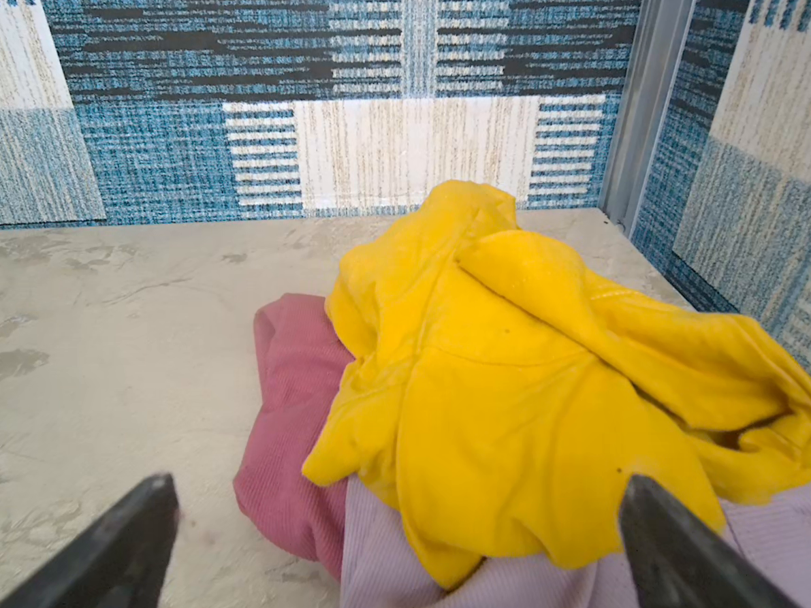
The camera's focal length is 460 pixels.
(1) Tell me if the gripper is on the right or left side of the mustard-yellow garment at x=530, y=384 as shown in the photo.
Solution: left
(2) If the robot picked up the cloth at x=294, y=512, would it need to carry it left or right to reach the mustard-yellow garment at x=530, y=384?
Solution: right
(3) To get the mustard-yellow garment at x=530, y=384 to the cloth at x=294, y=512, which way does it have to go in the frame: down or up?
Solution: down
